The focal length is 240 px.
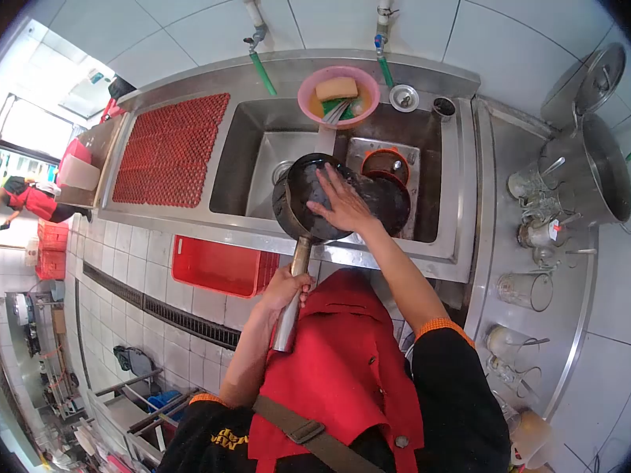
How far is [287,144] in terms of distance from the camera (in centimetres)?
91.4

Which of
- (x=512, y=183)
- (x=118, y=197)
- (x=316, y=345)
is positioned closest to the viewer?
(x=316, y=345)

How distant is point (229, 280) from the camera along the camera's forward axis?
4.522ft

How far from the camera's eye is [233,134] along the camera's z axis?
726 millimetres

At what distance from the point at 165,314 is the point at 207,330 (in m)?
0.45

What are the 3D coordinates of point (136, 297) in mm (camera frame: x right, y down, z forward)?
(-1645, 542, 1729)

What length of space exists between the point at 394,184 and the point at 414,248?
0.29 metres

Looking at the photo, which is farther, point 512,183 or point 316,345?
point 512,183

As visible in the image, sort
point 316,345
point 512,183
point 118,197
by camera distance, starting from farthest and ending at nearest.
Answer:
point 118,197 > point 512,183 > point 316,345

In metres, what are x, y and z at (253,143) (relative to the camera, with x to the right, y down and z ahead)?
(-0.234, -0.351, 0.850)

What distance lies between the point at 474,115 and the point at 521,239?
0.39 metres

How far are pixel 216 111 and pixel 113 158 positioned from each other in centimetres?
62.3

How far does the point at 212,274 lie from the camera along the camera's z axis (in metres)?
1.36

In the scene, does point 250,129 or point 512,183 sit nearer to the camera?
point 512,183

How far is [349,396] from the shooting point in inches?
8.79

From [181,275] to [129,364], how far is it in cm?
143.6

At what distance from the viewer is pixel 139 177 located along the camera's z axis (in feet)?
2.54

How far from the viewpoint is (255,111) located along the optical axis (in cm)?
78.9

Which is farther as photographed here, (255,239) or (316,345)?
(255,239)

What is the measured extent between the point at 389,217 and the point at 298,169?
1.167 ft

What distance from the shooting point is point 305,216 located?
0.57 m

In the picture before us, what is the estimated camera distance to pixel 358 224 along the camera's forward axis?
0.48 metres

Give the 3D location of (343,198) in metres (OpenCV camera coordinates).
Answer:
(0.061, -0.083, 0.524)
